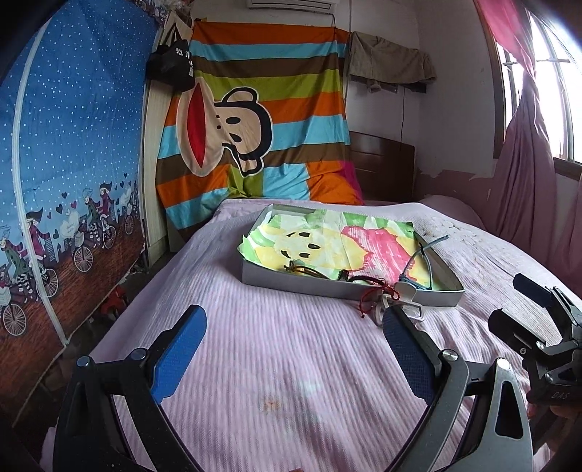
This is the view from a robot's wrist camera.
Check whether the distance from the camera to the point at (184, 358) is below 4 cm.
No.
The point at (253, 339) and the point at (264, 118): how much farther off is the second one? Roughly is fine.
About 116 cm.
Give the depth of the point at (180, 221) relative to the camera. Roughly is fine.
About 122 cm.
